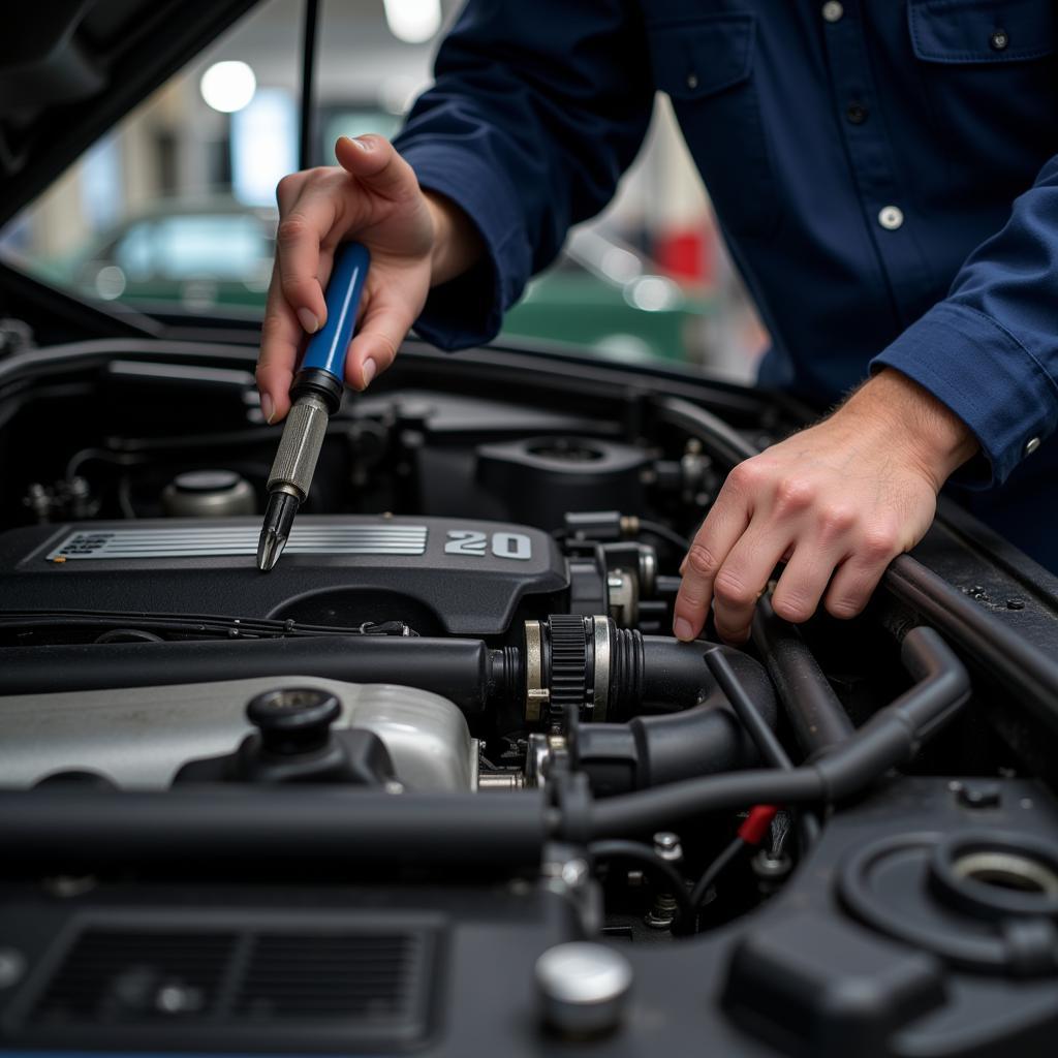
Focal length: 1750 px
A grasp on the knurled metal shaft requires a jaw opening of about 2.3 centimetres.
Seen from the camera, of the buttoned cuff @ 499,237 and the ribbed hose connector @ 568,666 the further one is the buttoned cuff.
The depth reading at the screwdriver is 100.8 centimetres.
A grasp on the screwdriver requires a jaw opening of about 2.7 centimetres.
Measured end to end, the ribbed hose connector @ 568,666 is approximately 6.0 centimetres.
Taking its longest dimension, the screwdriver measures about 19.7 centimetres.
